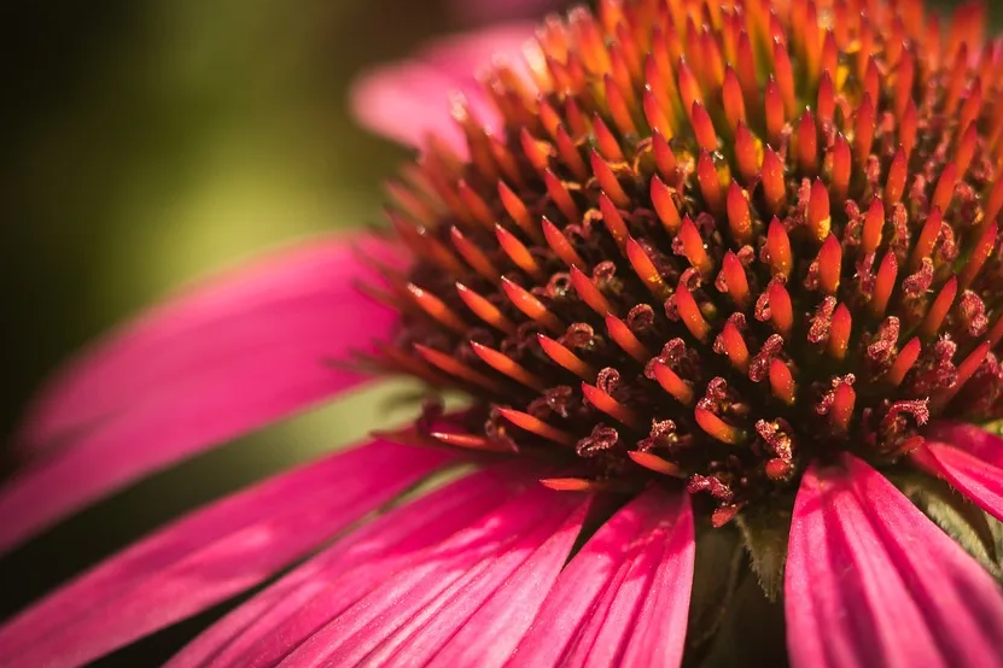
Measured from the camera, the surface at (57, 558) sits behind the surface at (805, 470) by 3.3 centimetres.
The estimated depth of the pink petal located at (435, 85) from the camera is 8.8 centimetres.
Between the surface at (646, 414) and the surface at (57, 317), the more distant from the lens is the surface at (57, 317).
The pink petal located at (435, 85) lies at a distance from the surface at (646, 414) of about 3.5 centimetres.
